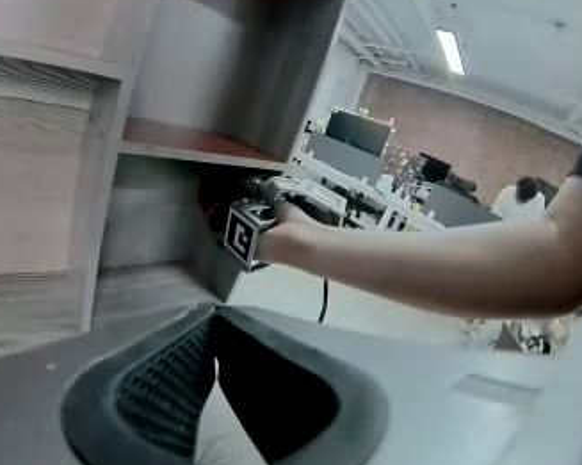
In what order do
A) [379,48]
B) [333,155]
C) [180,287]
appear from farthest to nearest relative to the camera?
[379,48], [333,155], [180,287]

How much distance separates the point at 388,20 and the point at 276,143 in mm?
3941

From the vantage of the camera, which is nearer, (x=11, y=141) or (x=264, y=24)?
(x=11, y=141)

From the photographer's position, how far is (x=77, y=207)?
0.275m

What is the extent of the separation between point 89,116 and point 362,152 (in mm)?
2422

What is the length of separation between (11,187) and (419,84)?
5.327 meters

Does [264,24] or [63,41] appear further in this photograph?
[264,24]

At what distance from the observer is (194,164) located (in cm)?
42.6

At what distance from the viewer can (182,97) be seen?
34.0 cm

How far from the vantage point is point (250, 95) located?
1.375 ft

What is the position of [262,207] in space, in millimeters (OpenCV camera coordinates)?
(-33, -30, 327)

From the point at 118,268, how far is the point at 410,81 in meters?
5.063

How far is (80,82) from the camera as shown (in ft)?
0.704

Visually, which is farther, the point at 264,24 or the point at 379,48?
the point at 379,48

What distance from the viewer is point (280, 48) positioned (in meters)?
0.373

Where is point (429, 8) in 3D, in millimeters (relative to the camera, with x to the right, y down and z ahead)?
(1787, -2384, 2437)

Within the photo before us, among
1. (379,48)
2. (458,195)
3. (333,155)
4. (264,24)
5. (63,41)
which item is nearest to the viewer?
(63,41)

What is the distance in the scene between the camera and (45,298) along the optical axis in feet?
0.965

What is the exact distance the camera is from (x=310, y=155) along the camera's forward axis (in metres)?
2.744

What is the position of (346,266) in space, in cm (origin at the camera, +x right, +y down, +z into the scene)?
(5.6, 3.5, 28.9)

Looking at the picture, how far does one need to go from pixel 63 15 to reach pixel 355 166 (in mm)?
2487

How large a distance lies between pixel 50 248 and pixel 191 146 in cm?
28.3

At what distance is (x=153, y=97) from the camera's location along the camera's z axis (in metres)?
0.307
